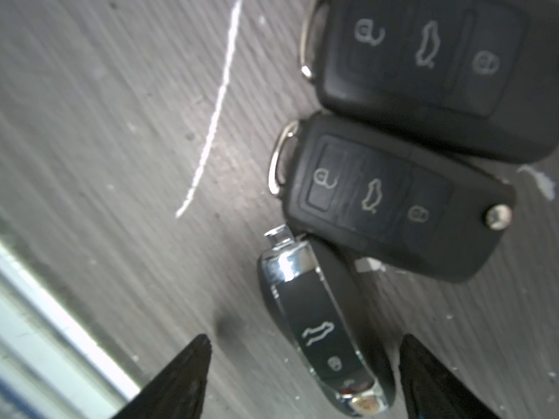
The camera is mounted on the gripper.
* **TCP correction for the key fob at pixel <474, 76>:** Right 4 cm, then up 9 cm
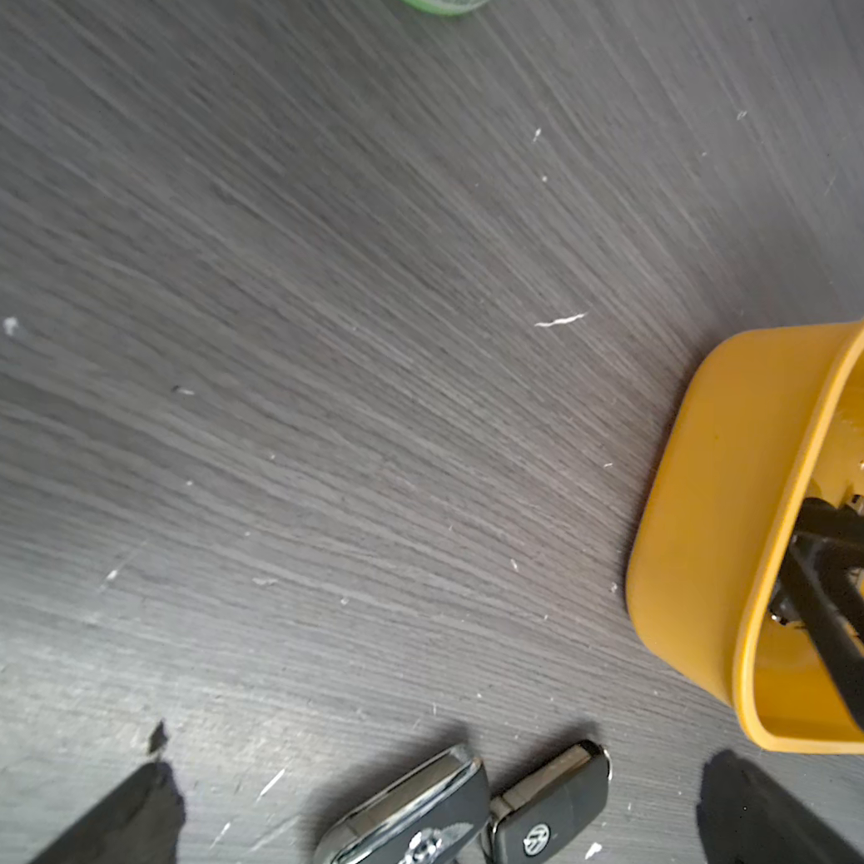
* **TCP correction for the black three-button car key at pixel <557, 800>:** Right 5 cm, then down 12 cm
